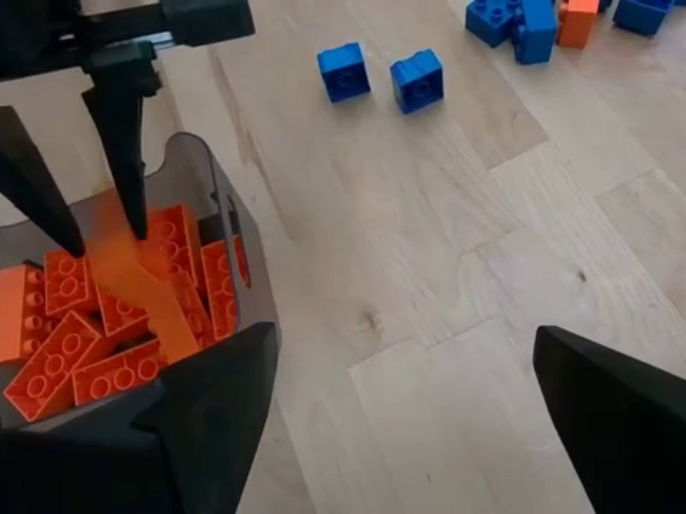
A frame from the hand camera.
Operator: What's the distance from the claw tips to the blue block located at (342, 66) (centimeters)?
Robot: 26.6 cm
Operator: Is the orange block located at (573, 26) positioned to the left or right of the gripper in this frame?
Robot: Right
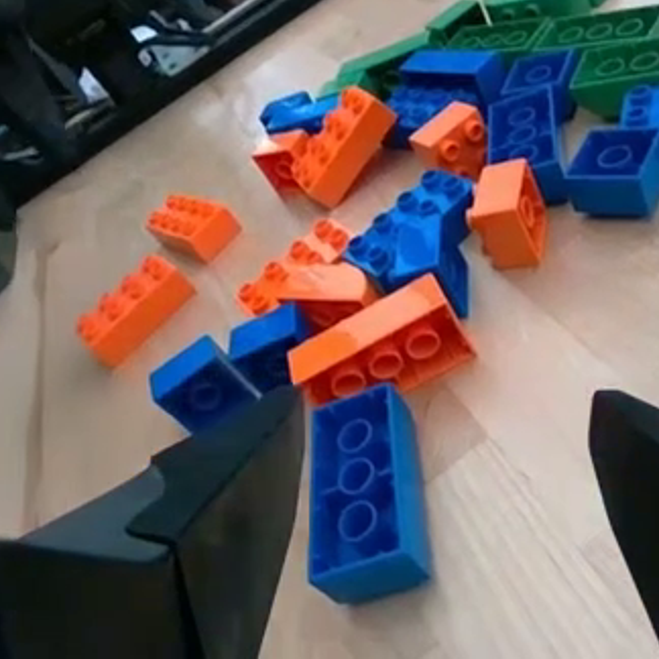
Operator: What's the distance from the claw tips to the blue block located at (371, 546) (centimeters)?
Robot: 10.5 cm
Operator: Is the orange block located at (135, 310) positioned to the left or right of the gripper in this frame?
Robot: Left
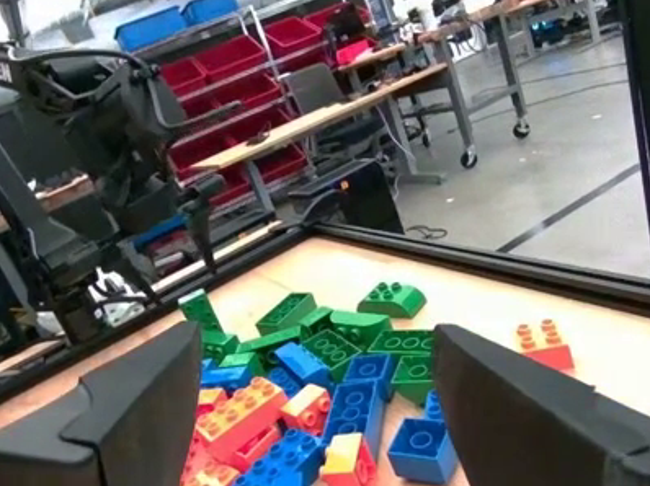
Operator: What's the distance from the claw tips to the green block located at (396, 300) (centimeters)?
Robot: 40.4 cm
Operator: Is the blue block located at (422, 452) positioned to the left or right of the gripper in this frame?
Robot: Right
